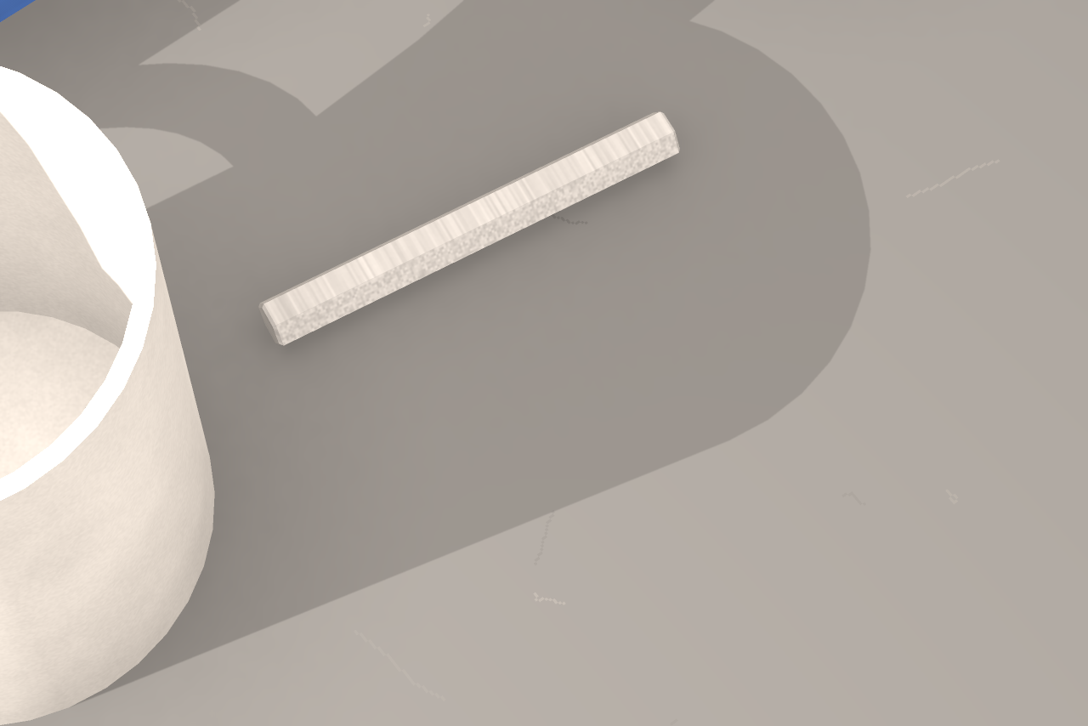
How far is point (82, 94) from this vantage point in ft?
1.830

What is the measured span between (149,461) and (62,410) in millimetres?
68

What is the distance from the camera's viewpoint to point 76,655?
0.493 m

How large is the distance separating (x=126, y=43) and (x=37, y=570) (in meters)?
0.137

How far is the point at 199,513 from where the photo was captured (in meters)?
0.508

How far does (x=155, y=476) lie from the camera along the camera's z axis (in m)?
0.471

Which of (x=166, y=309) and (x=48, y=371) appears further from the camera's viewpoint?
(x=48, y=371)

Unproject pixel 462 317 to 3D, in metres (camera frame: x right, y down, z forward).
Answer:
(-0.014, -0.008, 0.540)

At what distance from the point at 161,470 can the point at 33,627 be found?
0.102 ft

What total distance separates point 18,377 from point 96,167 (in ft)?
0.269

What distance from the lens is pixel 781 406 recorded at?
533 mm

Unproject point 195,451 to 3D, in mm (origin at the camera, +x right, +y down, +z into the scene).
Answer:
(-56, 14, 497)

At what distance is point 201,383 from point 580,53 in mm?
92

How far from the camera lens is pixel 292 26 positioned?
0.564 meters

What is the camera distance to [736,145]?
21.80 inches

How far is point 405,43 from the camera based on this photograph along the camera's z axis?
0.562 m

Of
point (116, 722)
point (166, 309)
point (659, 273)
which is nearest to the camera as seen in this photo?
point (166, 309)

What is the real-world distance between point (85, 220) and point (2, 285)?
0.146 feet

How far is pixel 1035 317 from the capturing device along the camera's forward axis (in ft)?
1.772

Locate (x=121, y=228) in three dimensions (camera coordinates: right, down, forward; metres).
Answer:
(-0.063, -0.020, 0.469)

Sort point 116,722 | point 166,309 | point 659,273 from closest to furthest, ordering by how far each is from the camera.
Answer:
point 166,309 < point 116,722 < point 659,273

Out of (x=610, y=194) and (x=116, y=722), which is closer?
(x=116, y=722)
